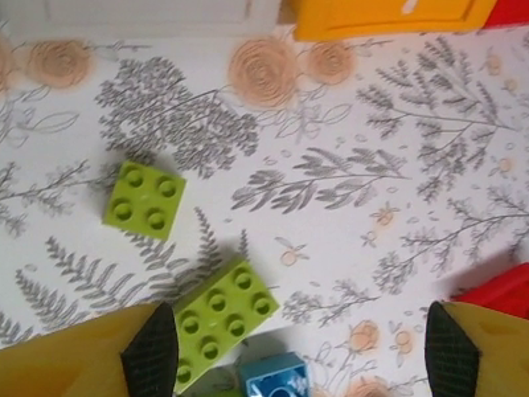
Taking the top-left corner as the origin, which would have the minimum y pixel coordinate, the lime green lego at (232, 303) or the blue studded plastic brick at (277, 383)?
The lime green lego.
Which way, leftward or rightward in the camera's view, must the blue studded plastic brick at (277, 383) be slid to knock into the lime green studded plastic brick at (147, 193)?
Leftward.
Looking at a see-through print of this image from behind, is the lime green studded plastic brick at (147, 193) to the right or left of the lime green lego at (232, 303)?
Right.
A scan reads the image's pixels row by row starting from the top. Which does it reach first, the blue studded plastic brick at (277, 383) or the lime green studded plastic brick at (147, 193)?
The lime green studded plastic brick.
